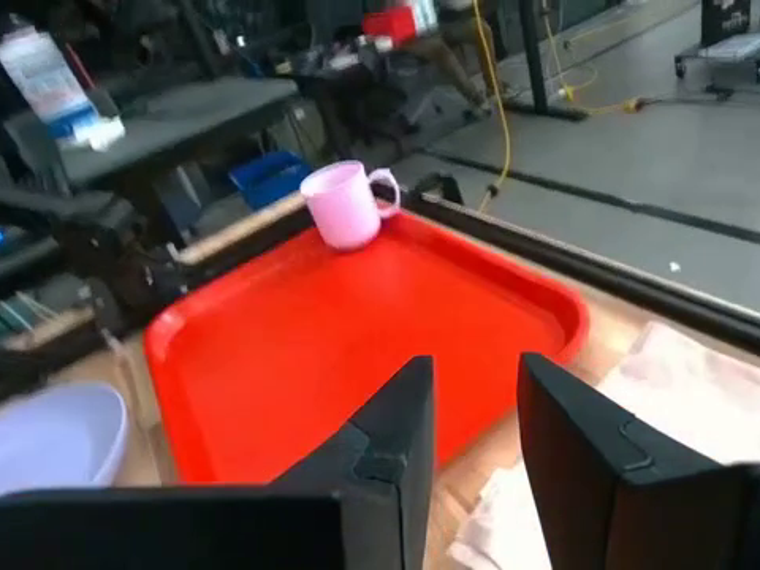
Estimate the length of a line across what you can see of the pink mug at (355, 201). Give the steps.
True size ≈ 11.1 cm
Edge pixels: (336, 163), (373, 237)
Size in pixels = √((373 - 336)² + (237 - 163)²) = 83 px
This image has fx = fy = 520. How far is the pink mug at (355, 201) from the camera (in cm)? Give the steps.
Depth = focal length · true size / size in pixels = 520 · 11.1 / 83 = 69.5 cm
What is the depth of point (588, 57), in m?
3.817
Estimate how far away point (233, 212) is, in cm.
319.5
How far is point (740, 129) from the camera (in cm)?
242.1
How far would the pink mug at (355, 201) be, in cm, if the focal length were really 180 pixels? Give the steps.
Depth = focal length · true size / size in pixels = 180 · 11.1 / 83 = 24.1 cm
